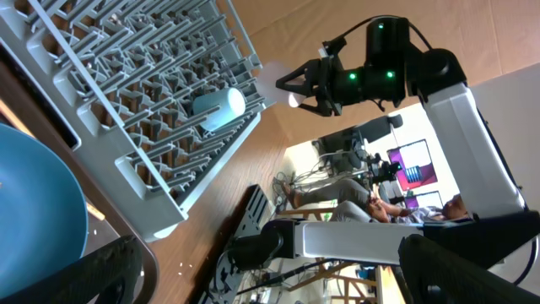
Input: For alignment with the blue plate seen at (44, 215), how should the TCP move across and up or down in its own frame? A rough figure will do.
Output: left: 243 mm, then down: 116 mm
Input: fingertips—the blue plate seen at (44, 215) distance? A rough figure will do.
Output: 313 mm
